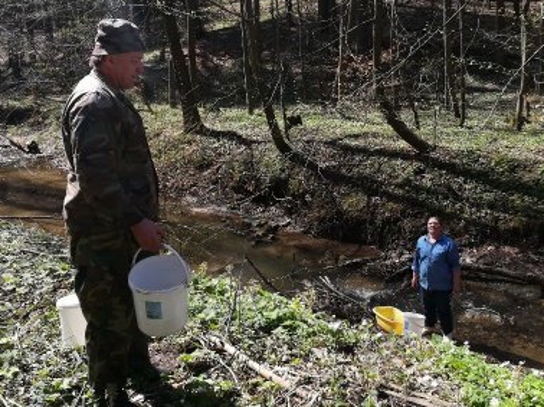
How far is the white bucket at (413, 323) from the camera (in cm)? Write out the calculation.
Opposite edges: (414, 312), (414, 335)
True span ≈ 26.9 cm
Apparent span = 335 − 312 = 23 px
Focal length ≈ 670 px
Distance = focal length × true span / apparent span = 670 × 26.9 / 23 = 783.6 cm
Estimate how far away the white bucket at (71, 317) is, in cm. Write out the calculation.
Opposite edges: (68, 293), (77, 348)
True span ≈ 37.6 cm
Apparent span = √((77 − 68)² + (348 − 293)²) = 56 px
Distance = focal length × true span / apparent span = 670 × 37.6 / 56 = 449.9 cm
